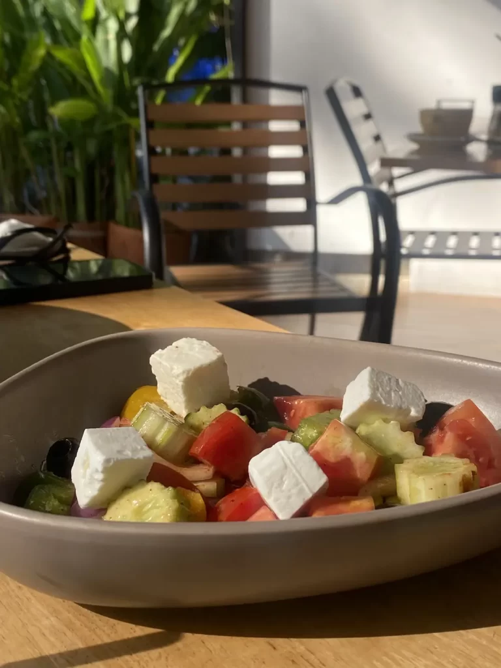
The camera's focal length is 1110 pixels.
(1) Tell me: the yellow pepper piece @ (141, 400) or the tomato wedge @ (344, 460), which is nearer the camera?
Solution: It looks like the tomato wedge is nearer.
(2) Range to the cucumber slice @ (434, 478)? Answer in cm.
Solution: About 30.6 cm from the camera.
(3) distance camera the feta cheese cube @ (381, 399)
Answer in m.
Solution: 0.346 m or so.
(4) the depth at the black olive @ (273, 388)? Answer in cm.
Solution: 40.6 cm or so.
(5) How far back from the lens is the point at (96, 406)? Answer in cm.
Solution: 39.2 cm, roughly.
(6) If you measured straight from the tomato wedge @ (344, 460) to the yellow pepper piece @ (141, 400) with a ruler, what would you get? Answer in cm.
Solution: Approximately 9.6 cm.
